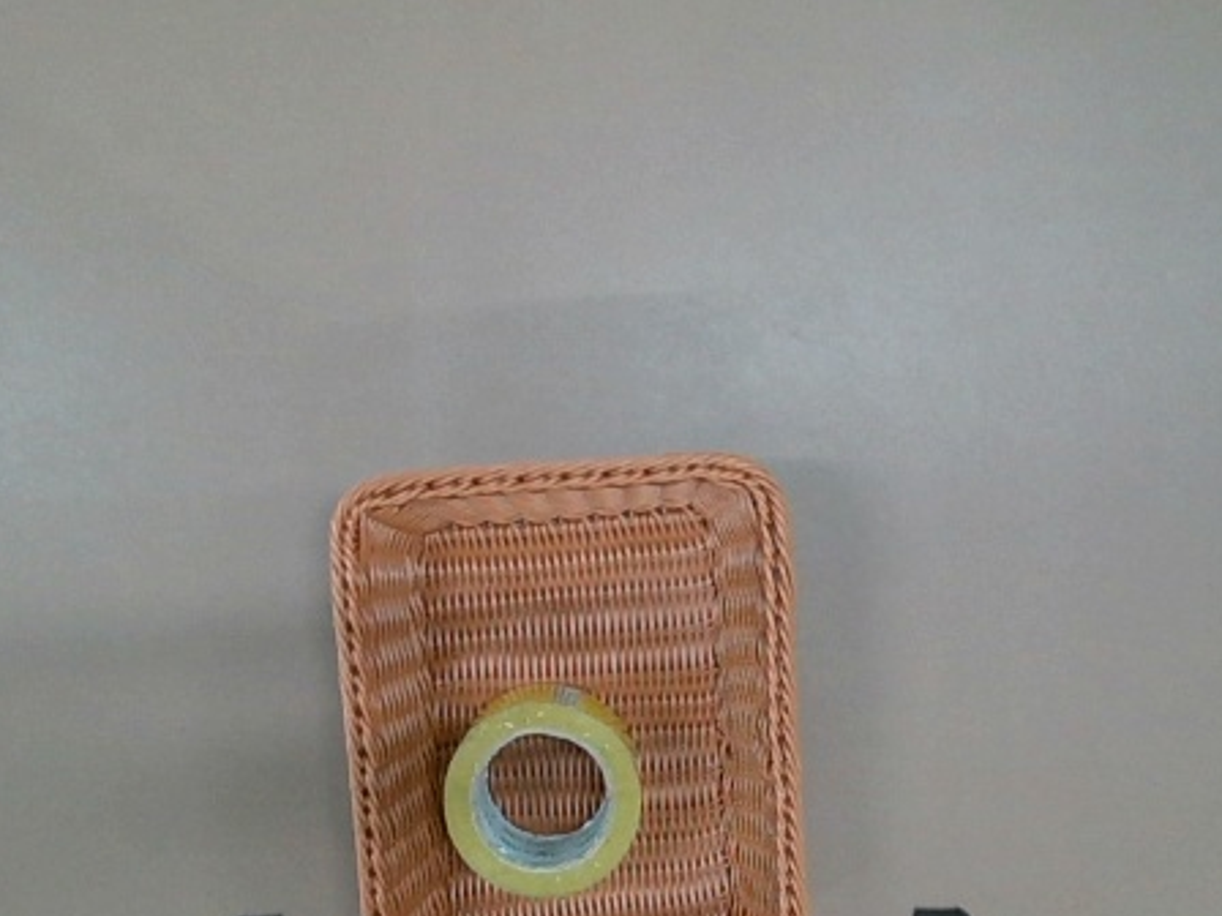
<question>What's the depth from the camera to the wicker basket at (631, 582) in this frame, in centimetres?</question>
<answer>62.0 cm</answer>
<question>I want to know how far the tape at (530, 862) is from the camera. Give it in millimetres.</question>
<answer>604 mm</answer>
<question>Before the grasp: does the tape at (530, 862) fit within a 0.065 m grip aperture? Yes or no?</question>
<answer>No</answer>
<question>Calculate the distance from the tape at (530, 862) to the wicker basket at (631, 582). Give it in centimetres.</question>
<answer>17.1 cm</answer>
